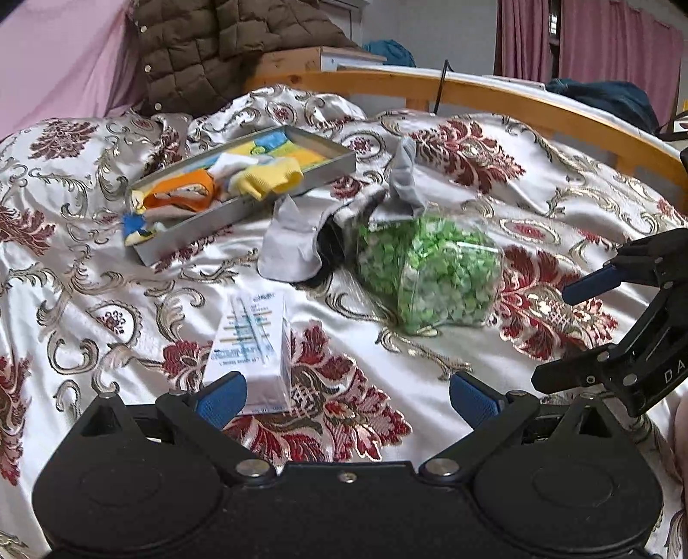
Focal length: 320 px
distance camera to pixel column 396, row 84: 58 centimeters
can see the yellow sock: yes
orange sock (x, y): column 180, row 191
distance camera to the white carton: 22 centimeters
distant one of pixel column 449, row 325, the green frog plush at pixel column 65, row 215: not in view
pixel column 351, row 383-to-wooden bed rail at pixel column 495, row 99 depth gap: 28 centimeters
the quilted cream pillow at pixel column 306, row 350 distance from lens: quilted cream pillow not visible
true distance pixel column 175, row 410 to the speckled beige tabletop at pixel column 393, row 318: not visible
